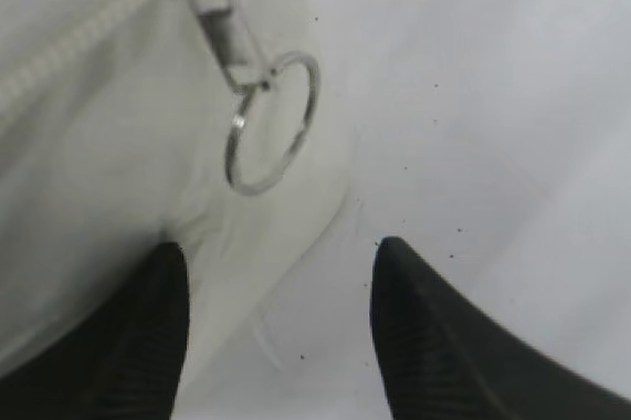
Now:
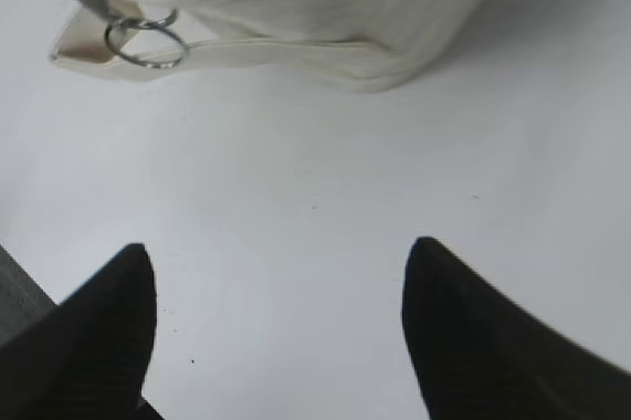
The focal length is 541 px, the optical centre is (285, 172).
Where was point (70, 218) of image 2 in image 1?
out of view
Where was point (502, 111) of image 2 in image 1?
out of view
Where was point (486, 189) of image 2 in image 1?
out of view
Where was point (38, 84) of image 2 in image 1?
out of view
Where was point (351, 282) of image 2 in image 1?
out of view
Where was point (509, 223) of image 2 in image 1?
out of view
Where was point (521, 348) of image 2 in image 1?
on the gripper
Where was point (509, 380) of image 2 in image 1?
on the gripper
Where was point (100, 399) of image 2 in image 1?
on the gripper
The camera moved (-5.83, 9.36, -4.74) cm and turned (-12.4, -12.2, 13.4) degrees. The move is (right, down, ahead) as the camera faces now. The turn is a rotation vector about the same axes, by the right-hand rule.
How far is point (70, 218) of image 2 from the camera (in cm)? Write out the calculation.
Match in image 1: out of view, so can't triangulate
Depth ≈ 32.2 cm
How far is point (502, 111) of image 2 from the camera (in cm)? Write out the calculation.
Match in image 1: out of view, so can't triangulate
Depth ≈ 21.2 cm
